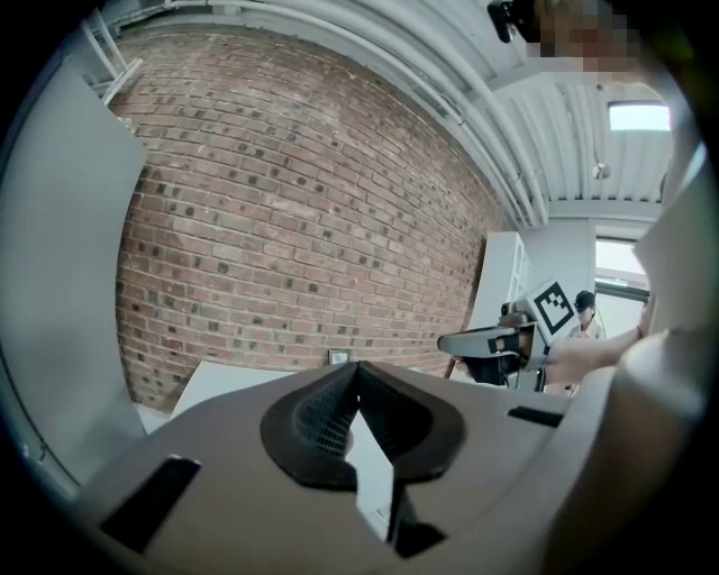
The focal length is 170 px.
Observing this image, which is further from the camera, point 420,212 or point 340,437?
point 420,212

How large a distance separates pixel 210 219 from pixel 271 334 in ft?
1.679

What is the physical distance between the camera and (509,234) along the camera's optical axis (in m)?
1.131

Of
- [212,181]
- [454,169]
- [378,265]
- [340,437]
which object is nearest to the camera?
[340,437]

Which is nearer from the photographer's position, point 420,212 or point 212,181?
point 212,181

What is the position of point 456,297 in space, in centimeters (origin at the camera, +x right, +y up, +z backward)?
(78.8, -9.8, -124.4)

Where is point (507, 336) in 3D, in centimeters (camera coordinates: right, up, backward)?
(18.1, -6.3, -16.2)

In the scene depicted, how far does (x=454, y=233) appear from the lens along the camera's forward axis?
1.128 metres

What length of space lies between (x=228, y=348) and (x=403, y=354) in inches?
38.35

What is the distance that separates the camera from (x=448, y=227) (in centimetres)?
108.4

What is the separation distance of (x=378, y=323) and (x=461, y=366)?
0.682 m

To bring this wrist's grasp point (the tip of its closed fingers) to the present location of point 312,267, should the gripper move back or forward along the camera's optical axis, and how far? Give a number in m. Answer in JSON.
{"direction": "forward", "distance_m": 0.588}

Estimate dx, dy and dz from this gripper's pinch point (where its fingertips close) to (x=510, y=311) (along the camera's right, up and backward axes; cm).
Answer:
(21.4, 1.4, -8.7)

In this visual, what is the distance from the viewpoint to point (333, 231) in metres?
0.716

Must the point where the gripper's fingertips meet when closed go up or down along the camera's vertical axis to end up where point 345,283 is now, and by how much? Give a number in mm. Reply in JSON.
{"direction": "up", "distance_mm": 59}

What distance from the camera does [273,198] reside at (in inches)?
22.89

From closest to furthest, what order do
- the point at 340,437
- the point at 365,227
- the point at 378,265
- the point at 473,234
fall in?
1. the point at 340,437
2. the point at 365,227
3. the point at 378,265
4. the point at 473,234

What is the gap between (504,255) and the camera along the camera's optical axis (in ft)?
3.760

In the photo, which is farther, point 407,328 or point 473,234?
point 473,234

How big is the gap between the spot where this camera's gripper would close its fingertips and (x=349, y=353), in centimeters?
78.5

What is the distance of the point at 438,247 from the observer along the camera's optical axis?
3.460ft

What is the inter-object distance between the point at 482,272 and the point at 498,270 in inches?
5.45

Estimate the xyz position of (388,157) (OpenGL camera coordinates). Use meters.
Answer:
(0.162, 0.686, -0.783)

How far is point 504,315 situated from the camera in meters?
0.205

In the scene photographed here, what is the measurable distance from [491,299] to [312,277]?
1379mm

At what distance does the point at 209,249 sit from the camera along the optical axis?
50.3 cm

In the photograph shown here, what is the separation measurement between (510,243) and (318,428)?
5.632 feet
